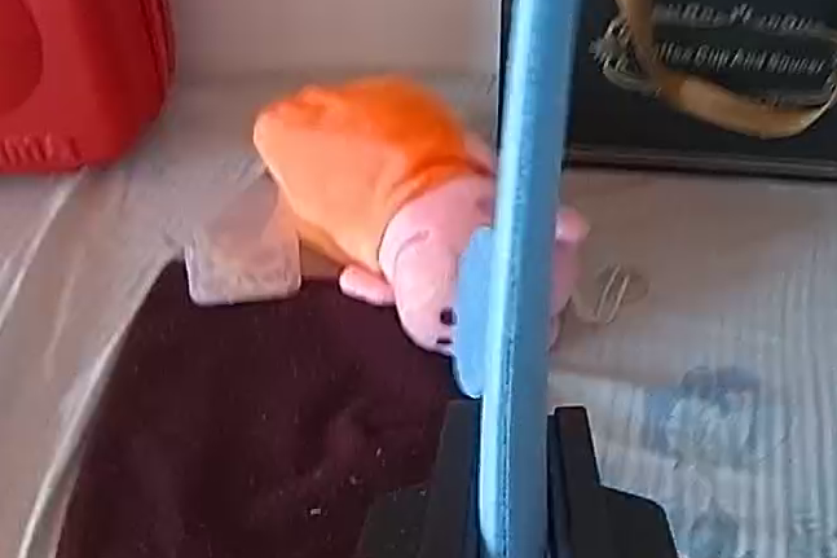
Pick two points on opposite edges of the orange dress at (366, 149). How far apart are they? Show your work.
Physical span ~ 9.9 cm
Opposite edges: (295, 217), (429, 91)
Span in the image = sqrt((429 - 295)**2 + (217 - 91)**2) = 184 px
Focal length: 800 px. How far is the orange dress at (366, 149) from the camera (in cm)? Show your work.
Depth = focal length * physical span / span in the image = 800 * 9.9 / 184 = 43.0 cm
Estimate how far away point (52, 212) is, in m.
0.457
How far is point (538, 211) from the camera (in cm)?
8.8
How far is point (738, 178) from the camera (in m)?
0.514
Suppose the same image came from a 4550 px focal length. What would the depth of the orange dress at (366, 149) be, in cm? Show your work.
Depth = focal length * physical span / span in the image = 4550 * 9.9 / 184 = 244.8 cm
